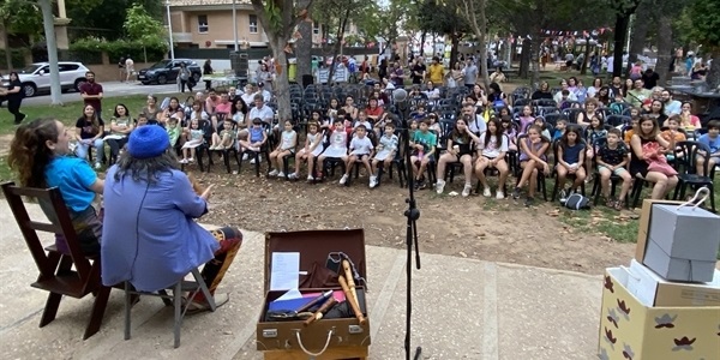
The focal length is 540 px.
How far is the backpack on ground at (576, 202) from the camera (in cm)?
657.4
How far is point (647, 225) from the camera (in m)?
3.06
